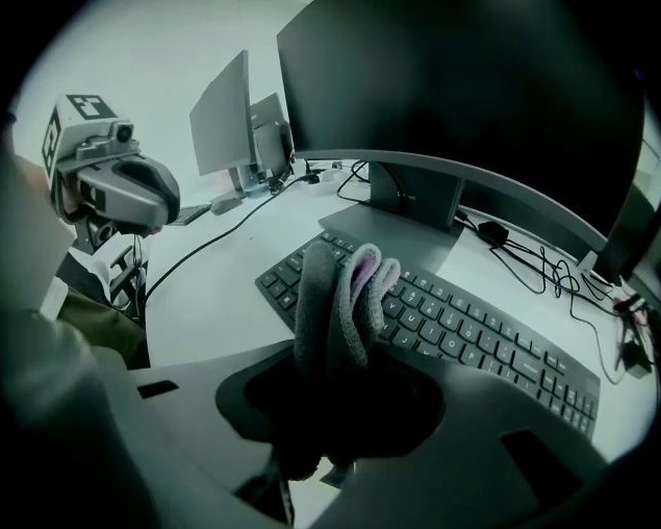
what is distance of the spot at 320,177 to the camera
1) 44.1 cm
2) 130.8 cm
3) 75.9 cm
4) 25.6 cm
1)
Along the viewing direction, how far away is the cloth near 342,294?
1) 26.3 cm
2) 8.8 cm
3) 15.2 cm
2)
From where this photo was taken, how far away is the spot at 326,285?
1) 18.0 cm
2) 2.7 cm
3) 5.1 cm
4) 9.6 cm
4)
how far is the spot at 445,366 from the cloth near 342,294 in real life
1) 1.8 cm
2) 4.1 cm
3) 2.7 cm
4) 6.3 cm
4)
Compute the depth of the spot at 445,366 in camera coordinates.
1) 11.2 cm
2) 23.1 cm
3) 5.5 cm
3)
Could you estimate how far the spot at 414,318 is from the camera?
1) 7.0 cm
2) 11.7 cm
2)
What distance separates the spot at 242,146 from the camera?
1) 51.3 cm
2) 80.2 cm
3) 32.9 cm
3)
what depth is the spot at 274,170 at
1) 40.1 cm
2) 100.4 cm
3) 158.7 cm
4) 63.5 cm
4)
